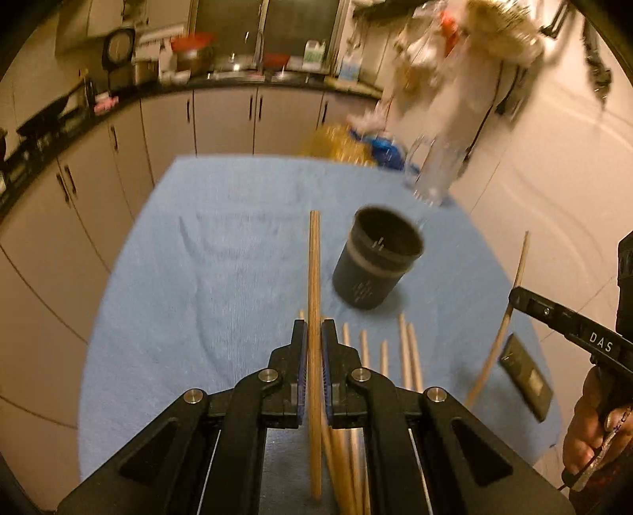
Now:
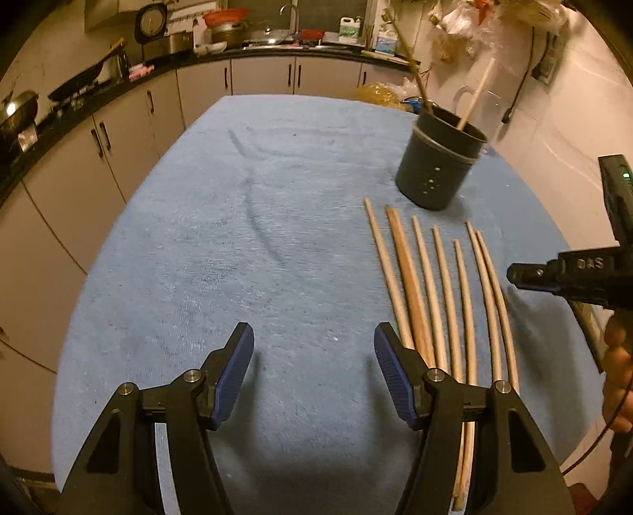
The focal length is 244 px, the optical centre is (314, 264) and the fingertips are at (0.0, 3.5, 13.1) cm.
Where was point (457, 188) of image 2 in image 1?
[391, 290]
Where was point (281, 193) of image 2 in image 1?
[225, 311]
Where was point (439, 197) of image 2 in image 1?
[371, 300]
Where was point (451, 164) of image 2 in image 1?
[381, 278]
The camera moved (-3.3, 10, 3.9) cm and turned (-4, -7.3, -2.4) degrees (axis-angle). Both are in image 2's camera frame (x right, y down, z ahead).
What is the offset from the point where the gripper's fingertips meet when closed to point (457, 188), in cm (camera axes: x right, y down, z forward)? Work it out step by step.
Match in image 1: (391, 290)
Lens distortion: too large to triangulate
Depth ~ 22.5 cm
Right of the camera ~ 15.7 cm
Down from the camera ~ -8.3 cm
Offset = (right, down, depth) - fingertips = (15.7, -8.3, 22.5) - (0.0, 3.5, 13.1) = (15.7, -11.8, 9.4) cm
Between the fingers? no
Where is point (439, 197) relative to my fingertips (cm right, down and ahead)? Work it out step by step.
Match in image 1: (371, 300)
Lens distortion: too large to triangulate
Depth ~ 22.9 cm
Right of the camera ~ 13.3 cm
Down from the camera ~ -7.2 cm
Offset = (right, down, depth) - fingertips = (13.3, -7.2, 22.9) - (0.0, 3.5, 13.1) = (13.3, -10.7, 9.8) cm
Between the fingers? no
